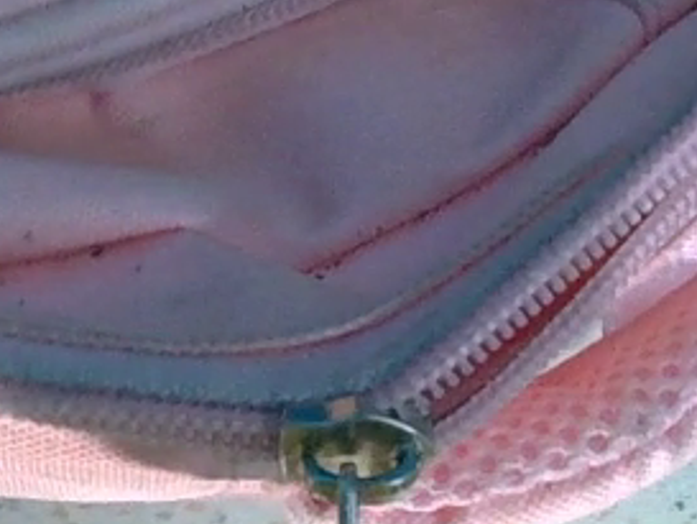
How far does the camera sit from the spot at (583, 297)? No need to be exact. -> The depth is 103mm.
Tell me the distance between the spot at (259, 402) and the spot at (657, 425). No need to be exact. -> They're about 43mm apart.
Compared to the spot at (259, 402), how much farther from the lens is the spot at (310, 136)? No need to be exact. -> About 55mm further away.
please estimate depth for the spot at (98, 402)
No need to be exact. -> That's 101mm.
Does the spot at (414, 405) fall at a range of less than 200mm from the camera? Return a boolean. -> True
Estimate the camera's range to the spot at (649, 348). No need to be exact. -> 110mm, roughly.
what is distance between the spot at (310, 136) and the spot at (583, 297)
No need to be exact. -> 64mm or so.
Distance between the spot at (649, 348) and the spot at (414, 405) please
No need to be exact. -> About 31mm.
